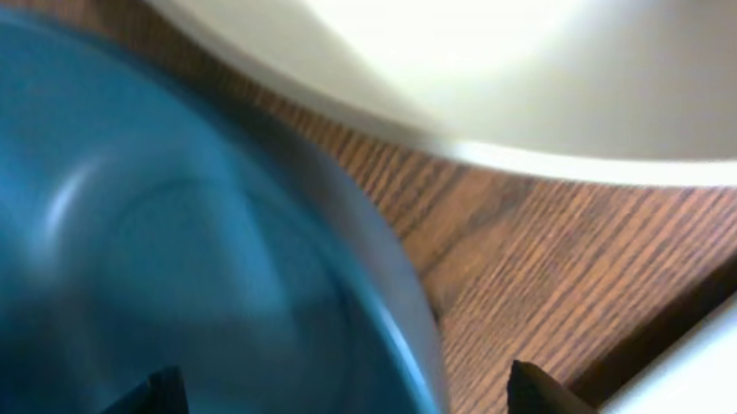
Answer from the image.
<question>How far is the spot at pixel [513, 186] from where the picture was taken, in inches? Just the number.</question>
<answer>4.5</answer>
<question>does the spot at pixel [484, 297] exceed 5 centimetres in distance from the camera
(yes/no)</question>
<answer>yes</answer>
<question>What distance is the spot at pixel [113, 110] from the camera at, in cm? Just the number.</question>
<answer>11.4</answer>
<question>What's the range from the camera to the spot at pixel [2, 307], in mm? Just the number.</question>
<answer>140</answer>
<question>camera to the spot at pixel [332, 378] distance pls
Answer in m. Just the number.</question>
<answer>0.135</answer>
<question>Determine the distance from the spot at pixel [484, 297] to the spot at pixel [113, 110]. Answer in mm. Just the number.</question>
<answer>104</answer>
